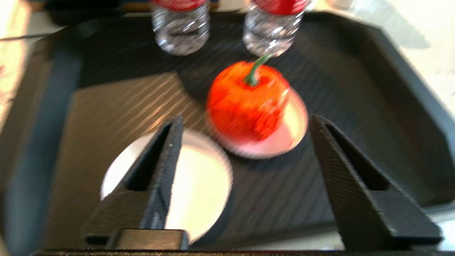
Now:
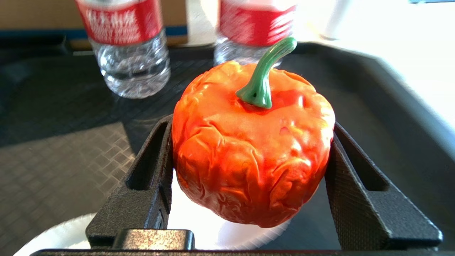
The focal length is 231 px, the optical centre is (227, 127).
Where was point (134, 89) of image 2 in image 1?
[180, 47]
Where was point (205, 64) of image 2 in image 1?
[236, 27]
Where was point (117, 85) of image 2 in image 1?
[168, 43]
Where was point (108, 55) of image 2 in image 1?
[162, 18]
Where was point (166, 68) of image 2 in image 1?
[206, 31]
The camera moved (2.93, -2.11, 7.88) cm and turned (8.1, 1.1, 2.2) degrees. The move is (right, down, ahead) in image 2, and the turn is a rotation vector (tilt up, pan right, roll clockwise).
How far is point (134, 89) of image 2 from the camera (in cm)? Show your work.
In image 1: (180, 47)
Lens distortion: small
Corrected for the turn = (180, 47) rotated by (-8.1, -1.1, -2.2) degrees = (175, 84)
Parallax in x = 175 - 134 = 41 px
Pixels from centre = 175 - 227 = -52 px
Depth = (focal length · move right - pixels from centre · move ahead) / parallax = (231 · 2.93 - (-52) · 7.88) / 41 = (676.83 - (-409.76)) / 41 = 1086.59 / 41 = 26.5 cm
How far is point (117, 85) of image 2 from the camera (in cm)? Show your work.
In image 1: (168, 43)
Lens distortion: small
Corrected for the turn = (168, 43) rotated by (-8.1, -1.1, -2.2) degrees = (163, 80)
Parallax in x = 163 - 117 = 46 px
Pixels from centre = 163 - 227 = -64 px
Depth = (focal length · move right - pixels from centre · move ahead) / parallax = (231 · 2.93 - (-64) · 7.88) / 46 = (676.83 - (-504.32)) / 46 = 1181.15 / 46 = 25.7 cm
